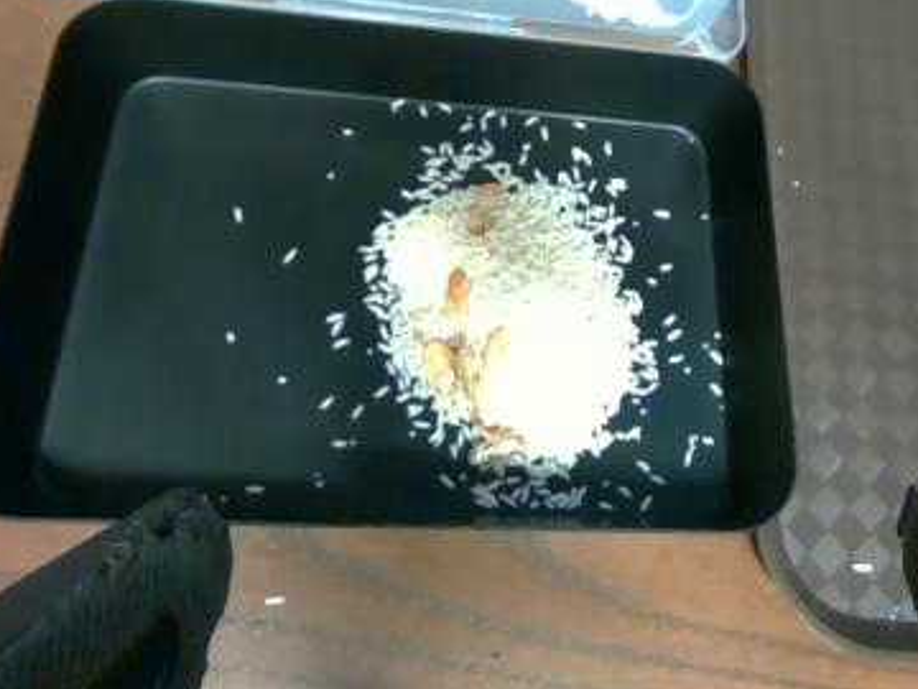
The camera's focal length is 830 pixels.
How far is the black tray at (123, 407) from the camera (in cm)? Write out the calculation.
Physical size ≈ 18.9 cm
Opposite edges: (369, 521), (380, 27)
Size in the image = √((380 − 369)² + (521 − 27)²) = 494 px
Distance = focal length × physical size / size in the image = 830 × 18.9 / 494 = 31.8 cm
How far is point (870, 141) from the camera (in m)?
0.39
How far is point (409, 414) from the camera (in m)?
0.31
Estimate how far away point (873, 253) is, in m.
0.37
